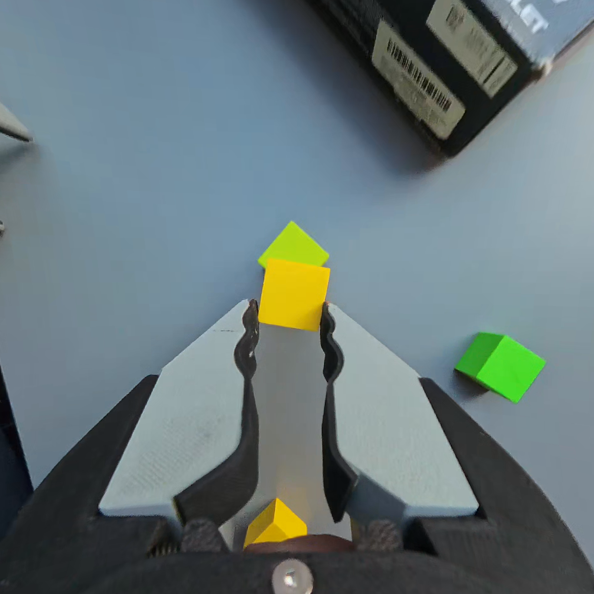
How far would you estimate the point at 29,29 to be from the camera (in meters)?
0.204

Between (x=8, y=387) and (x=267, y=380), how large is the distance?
0.152 metres

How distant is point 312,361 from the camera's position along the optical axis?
19.8 cm

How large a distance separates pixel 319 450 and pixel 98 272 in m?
0.163

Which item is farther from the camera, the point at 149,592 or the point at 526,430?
the point at 526,430

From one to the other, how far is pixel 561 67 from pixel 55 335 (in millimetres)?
312

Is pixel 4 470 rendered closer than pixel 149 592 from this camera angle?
No

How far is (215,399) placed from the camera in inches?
3.30

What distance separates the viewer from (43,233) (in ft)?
0.655

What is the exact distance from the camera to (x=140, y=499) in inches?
2.33

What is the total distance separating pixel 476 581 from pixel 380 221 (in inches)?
6.93

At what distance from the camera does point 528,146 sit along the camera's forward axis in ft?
0.663

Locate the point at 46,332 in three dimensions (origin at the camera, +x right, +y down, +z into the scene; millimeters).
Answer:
(-145, 21, 197)

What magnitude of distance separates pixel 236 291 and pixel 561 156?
190 millimetres

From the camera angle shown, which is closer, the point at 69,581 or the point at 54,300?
the point at 69,581

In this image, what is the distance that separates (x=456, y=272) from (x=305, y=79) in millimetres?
132

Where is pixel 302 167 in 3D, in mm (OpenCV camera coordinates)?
(2, -69, 202)

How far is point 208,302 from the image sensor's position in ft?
0.653

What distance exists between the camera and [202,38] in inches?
8.02

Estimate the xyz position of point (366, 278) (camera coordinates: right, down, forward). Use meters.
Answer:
(0.039, -0.009, 0.200)

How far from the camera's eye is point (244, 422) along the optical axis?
7.7cm
